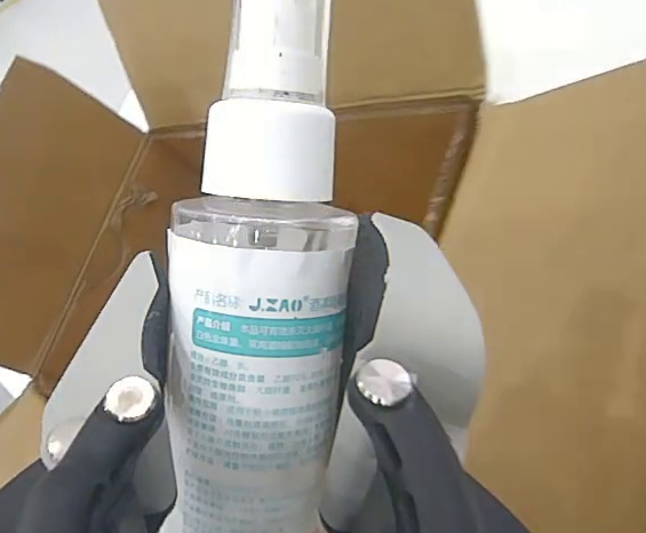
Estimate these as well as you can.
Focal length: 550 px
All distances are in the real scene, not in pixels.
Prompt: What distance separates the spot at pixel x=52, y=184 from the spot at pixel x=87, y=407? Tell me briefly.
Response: Just about 15 inches.

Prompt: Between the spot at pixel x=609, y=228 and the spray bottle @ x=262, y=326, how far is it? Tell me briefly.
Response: roughly 5 inches

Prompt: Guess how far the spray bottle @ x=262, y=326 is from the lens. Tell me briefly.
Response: The depth is 4 inches.

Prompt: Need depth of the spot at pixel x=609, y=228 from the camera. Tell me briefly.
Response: That's 7 inches.

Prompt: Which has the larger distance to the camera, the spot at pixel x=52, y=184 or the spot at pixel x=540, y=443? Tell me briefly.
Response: The spot at pixel x=52, y=184 lies farther out.

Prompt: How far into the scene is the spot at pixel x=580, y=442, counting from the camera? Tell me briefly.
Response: 6 inches from the camera.

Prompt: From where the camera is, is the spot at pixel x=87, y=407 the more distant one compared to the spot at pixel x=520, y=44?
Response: No.

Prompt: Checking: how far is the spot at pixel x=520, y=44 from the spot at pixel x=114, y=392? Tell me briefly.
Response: That's roughly 19 inches.

